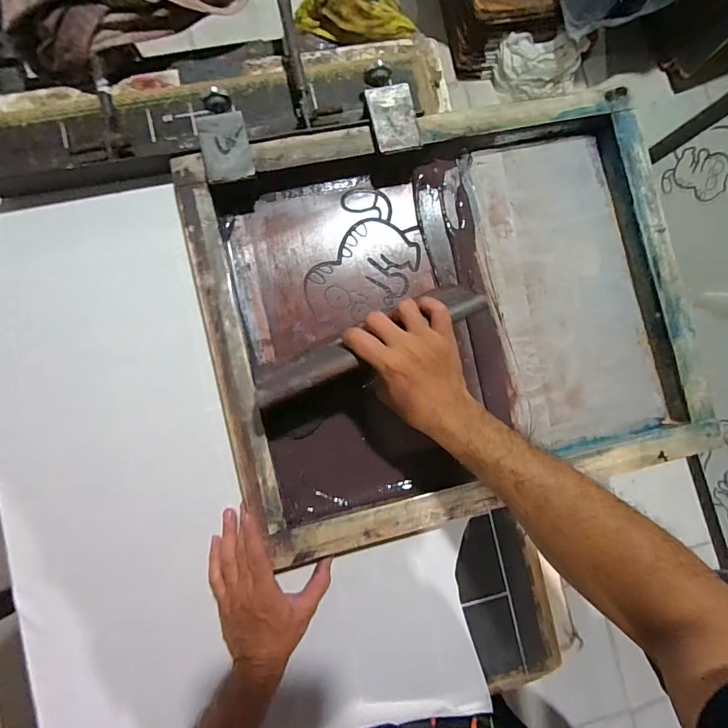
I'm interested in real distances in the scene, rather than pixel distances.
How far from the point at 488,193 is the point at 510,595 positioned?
50.2 cm

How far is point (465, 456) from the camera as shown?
0.387 meters

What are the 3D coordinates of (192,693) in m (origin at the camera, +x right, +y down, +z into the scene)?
(-0.205, 0.395, 0.503)

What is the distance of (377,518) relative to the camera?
0.474 m

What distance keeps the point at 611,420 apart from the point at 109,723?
685 mm

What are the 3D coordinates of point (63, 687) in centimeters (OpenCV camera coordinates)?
(-33.2, 35.8, 46.4)

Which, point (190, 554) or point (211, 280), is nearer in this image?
point (211, 280)

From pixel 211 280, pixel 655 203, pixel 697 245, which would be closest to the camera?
pixel 211 280

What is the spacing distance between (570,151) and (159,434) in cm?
65.5

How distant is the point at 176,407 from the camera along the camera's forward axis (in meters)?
0.562

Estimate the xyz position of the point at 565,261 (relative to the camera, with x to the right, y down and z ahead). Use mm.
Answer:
(264, -134, 549)

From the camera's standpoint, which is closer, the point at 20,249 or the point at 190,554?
the point at 20,249

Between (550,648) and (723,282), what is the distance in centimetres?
101.8

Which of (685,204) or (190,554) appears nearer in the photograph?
(190,554)

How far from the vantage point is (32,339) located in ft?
1.597

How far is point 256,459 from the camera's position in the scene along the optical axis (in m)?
0.462

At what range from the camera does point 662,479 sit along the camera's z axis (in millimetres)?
1406

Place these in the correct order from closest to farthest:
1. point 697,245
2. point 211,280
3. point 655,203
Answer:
point 211,280, point 655,203, point 697,245

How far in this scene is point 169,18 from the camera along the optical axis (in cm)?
49.5

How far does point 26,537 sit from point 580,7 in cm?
158.5

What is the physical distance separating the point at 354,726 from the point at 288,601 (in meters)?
0.169

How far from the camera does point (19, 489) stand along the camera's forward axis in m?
0.479

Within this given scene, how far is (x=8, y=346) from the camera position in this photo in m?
0.477
